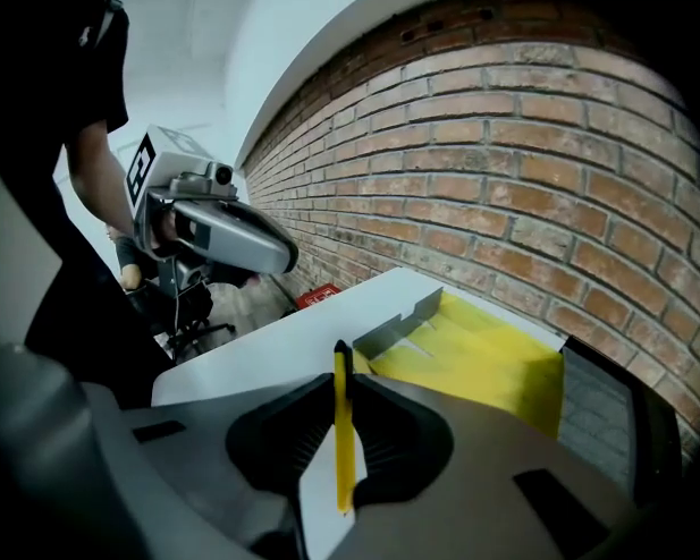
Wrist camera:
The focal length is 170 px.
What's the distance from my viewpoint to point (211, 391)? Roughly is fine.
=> 0.16 m.
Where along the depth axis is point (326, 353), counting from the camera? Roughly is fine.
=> 0.23 m.
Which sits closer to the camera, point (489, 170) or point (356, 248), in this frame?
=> Point (489, 170).
